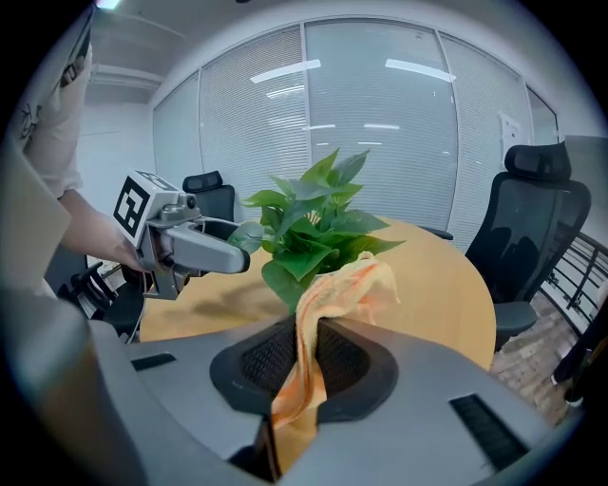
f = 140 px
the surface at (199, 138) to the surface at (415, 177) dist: 1913mm
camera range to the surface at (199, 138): 1039mm
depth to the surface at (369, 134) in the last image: 786mm
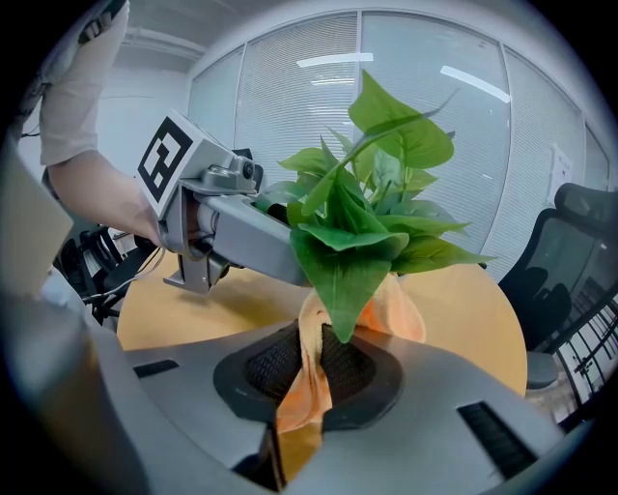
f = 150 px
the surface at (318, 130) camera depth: 853mm
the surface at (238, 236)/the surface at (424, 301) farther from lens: the surface at (424, 301)
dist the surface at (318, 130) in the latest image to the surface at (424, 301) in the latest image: 1115mm
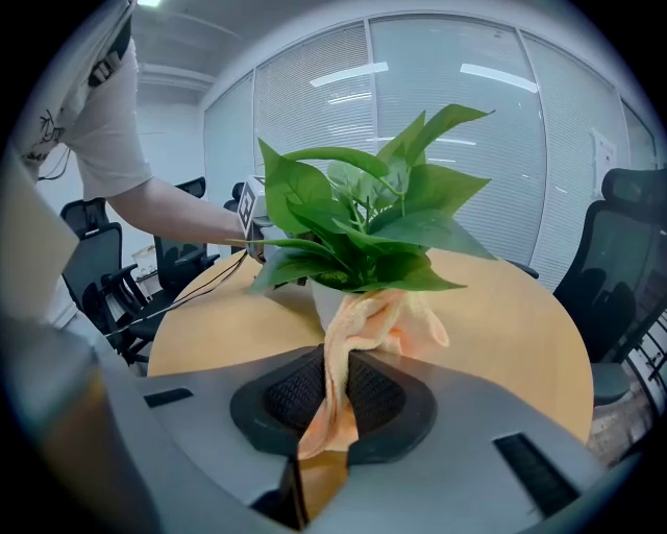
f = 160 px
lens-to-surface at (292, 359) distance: 80mm
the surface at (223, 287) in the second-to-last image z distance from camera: 218mm
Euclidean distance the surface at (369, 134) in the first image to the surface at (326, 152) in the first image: 319mm
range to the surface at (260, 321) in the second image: 173mm
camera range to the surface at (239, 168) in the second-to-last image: 136mm
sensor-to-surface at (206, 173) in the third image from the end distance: 1077mm
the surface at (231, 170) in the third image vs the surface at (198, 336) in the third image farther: the surface at (231, 170) in the third image
